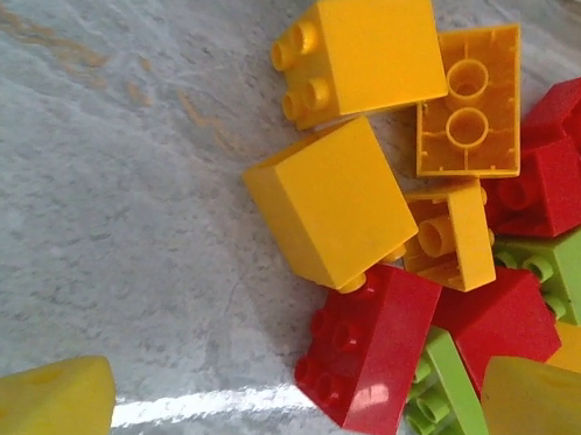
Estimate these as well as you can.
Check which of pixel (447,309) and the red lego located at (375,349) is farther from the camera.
Pixel (447,309)
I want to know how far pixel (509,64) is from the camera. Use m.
About 0.145 metres
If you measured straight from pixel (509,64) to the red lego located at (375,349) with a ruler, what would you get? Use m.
About 0.099 metres
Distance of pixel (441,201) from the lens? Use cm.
About 14.5 centimetres
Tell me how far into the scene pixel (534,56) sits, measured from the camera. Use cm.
About 19.4 centimetres
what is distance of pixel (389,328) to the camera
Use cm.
About 13.2 centimetres
